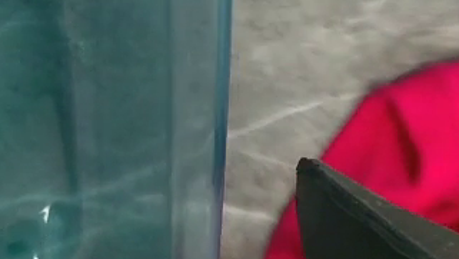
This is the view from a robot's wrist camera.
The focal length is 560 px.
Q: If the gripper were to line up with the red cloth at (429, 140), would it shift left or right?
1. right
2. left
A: 1.
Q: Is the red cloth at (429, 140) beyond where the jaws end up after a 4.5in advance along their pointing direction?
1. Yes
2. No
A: 2.
